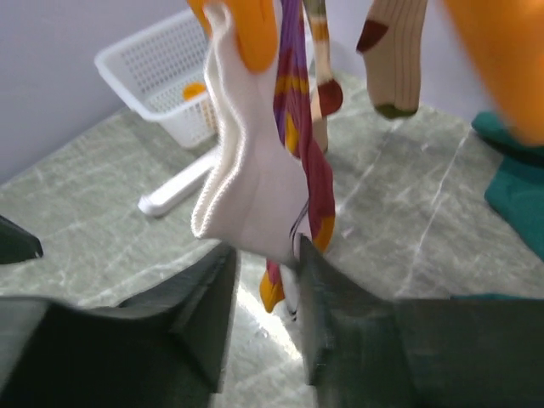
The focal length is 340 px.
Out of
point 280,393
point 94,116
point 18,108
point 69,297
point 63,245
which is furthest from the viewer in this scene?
point 94,116

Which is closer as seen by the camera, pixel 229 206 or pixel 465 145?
pixel 229 206

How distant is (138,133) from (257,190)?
1.852ft

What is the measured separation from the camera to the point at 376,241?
42.3 cm

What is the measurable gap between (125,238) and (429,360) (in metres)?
0.500

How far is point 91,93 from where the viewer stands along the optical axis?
0.644 meters

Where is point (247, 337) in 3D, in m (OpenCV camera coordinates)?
(-0.034, 0.152, 0.372)

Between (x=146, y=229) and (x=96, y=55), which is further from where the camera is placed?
(x=96, y=55)

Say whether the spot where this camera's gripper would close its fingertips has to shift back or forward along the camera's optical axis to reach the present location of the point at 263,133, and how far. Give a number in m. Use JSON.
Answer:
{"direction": "back", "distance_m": 0.032}

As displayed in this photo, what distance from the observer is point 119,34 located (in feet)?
2.057

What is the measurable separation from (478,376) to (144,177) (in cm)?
56.3

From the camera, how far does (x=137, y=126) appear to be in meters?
0.619

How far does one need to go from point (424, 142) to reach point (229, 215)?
18.94 inches

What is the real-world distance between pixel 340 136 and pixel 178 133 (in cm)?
25.5

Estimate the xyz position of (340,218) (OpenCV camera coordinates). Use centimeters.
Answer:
(8.4, 2.1, 45.0)

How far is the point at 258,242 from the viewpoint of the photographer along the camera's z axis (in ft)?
0.400

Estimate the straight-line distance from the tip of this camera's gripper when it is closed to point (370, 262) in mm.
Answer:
290

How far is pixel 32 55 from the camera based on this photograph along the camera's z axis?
1.801ft

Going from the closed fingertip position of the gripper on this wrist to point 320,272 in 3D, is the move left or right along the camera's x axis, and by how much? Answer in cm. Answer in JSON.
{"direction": "right", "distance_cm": 1.8}

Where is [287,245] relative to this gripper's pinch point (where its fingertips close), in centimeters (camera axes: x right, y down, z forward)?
(0.9, -0.1, -1.5)

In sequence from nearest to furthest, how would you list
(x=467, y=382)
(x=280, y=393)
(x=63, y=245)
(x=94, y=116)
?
(x=467, y=382) → (x=280, y=393) → (x=63, y=245) → (x=94, y=116)

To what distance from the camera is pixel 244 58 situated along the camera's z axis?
0.108 meters

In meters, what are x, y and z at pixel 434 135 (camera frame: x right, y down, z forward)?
(0.244, -0.104, 0.518)

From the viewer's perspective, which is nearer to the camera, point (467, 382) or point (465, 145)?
point (467, 382)

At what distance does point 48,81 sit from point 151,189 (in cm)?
29.0

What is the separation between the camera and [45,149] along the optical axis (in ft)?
2.081

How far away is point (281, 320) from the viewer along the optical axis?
37.9 centimetres
